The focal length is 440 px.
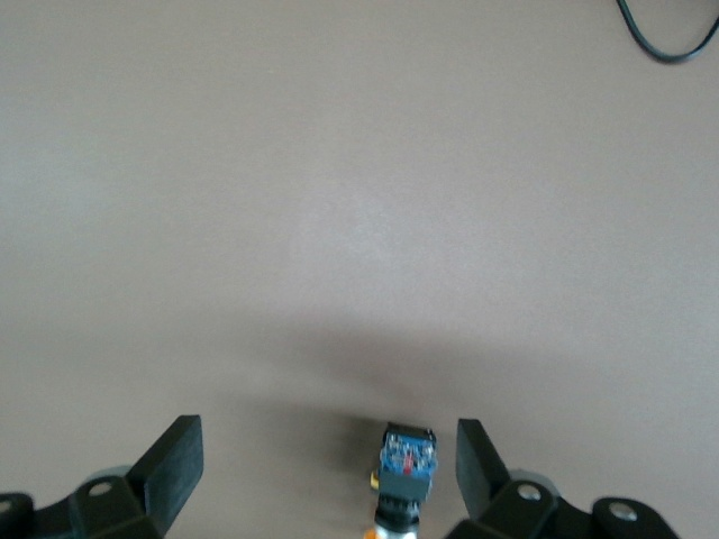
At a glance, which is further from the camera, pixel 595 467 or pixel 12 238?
pixel 12 238

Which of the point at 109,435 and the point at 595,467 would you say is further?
the point at 109,435

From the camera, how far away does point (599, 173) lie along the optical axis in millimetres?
300

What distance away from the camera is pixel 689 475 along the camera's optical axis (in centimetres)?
28.9

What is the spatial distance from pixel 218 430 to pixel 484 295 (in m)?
0.213

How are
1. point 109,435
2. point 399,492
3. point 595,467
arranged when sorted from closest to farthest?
point 399,492 → point 595,467 → point 109,435

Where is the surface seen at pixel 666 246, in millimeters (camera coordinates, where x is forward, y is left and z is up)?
(295, -209, 17)

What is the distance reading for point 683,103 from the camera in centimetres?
29.8

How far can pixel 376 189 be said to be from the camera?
31.1 cm

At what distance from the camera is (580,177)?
30.1 cm

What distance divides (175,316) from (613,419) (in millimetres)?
317

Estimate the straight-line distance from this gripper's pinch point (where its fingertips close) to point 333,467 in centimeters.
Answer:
16.4

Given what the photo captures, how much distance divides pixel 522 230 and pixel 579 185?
5.0 centimetres

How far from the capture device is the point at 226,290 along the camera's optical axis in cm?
31.6

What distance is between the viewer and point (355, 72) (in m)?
0.315

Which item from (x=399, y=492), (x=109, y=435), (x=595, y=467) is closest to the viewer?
(x=399, y=492)

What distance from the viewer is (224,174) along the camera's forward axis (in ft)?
1.048

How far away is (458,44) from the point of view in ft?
1.018

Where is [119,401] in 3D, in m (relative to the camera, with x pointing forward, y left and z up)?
(0.319, 0.179, -0.096)

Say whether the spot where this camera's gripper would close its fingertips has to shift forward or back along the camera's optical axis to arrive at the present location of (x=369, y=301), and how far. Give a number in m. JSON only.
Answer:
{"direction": "forward", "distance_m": 0.145}

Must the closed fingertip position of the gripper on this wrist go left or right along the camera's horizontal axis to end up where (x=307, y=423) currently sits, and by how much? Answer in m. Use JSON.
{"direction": "left", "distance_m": 0.028}

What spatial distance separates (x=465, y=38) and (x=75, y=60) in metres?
0.295

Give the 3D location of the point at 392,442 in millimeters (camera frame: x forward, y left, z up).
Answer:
(277, -19, -110)

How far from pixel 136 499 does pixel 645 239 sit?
1.063ft

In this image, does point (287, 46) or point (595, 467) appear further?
point (287, 46)

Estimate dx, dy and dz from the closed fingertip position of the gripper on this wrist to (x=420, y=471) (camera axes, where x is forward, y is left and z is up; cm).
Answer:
(10.9, -4.8, -6.6)

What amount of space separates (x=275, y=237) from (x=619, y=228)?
0.241 metres
